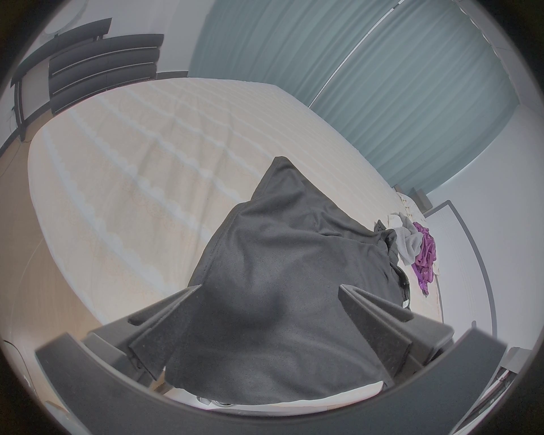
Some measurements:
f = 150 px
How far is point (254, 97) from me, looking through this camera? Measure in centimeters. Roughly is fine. 52 centimeters
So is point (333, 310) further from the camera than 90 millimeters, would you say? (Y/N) Y
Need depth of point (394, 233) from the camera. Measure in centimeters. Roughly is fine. 45 centimeters
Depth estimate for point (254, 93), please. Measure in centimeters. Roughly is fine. 56 centimeters
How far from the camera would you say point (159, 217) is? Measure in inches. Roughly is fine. 6 inches
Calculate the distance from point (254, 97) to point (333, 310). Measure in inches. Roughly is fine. 30 inches
